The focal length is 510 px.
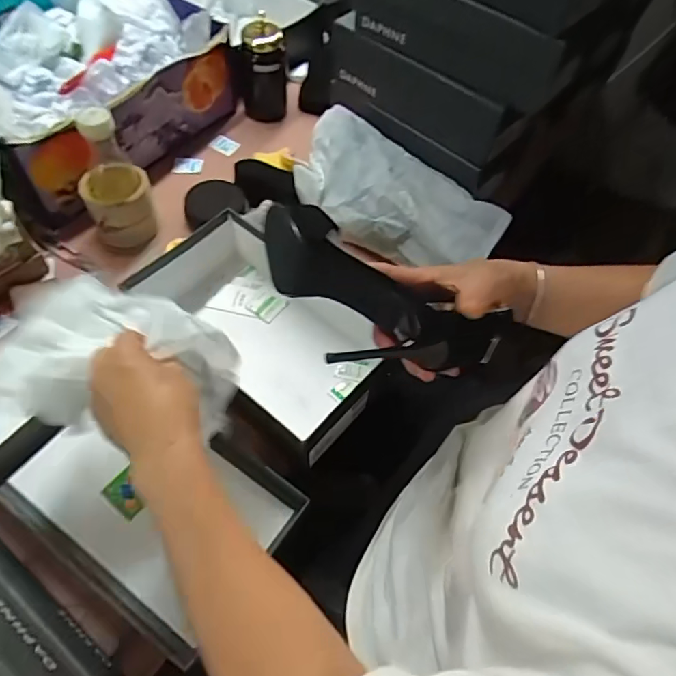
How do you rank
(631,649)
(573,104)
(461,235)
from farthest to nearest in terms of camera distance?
1. (573,104)
2. (461,235)
3. (631,649)

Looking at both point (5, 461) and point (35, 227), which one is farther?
point (35, 227)

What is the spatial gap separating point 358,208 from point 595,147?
2.453ft

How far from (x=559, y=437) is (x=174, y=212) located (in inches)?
26.83

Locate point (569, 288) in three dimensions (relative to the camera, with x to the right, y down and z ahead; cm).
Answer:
(21.5, -4.6, 47.4)

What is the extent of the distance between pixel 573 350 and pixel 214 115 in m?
0.766

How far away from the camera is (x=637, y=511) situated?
0.219m

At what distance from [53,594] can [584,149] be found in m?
1.264

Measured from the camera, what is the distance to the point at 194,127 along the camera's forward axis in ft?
2.803

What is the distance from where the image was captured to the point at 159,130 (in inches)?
30.99

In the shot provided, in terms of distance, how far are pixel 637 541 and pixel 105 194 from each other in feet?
2.349

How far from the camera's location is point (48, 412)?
45.2 cm

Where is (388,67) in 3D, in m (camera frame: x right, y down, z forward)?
(0.072, -0.390, 0.736)

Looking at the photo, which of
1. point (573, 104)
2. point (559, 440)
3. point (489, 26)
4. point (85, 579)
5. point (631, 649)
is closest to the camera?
point (631, 649)

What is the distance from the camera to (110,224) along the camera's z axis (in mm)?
699

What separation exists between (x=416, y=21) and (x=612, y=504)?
25.68 inches

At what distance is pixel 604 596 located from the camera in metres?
0.207

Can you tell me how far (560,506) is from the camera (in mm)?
256

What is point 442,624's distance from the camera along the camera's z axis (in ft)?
1.269

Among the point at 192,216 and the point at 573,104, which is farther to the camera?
the point at 573,104

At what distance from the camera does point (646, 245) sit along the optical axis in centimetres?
134.3

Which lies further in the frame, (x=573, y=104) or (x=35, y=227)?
(x=573, y=104)

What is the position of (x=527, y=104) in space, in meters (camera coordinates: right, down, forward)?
(0.245, -0.303, 0.662)
